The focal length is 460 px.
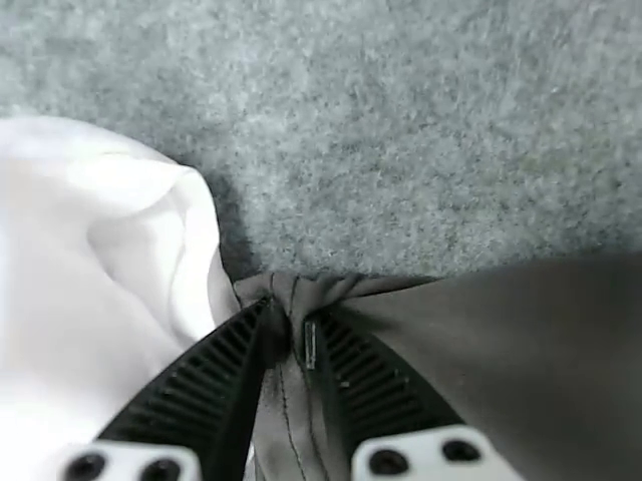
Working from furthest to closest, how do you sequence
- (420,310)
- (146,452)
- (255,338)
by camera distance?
(420,310) > (255,338) > (146,452)

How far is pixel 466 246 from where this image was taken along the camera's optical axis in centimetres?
13.3

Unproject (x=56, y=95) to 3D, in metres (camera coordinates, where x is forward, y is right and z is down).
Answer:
(0.126, -0.070, -0.039)

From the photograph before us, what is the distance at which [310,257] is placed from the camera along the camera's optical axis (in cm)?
13.6

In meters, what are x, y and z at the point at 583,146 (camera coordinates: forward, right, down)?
(0.124, 0.074, -0.024)

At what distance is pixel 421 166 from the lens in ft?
0.419

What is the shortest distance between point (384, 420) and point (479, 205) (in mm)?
71

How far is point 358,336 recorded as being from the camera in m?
0.114

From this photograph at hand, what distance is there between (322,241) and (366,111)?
0.126 feet

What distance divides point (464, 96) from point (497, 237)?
4.1cm

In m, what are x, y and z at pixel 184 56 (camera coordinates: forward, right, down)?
(0.123, -0.033, -0.048)

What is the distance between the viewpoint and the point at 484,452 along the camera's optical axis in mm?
73

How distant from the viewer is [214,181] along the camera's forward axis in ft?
0.430

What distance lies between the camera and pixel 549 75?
120 millimetres

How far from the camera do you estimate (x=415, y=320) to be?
0.441 ft

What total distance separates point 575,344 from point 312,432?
0.080 meters

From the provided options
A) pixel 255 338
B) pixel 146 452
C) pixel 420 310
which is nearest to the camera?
pixel 146 452

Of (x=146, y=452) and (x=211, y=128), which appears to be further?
(x=211, y=128)

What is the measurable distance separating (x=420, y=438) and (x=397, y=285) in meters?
0.062

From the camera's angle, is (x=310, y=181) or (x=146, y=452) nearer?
(x=146, y=452)

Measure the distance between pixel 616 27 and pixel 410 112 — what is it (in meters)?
0.055

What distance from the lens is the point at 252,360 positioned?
0.347ft
